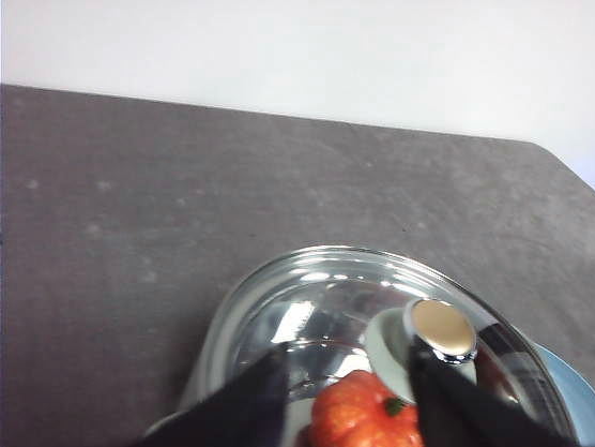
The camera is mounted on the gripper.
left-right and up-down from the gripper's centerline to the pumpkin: Right 1.1 cm, then down 14.2 cm
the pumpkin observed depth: 30.1 cm
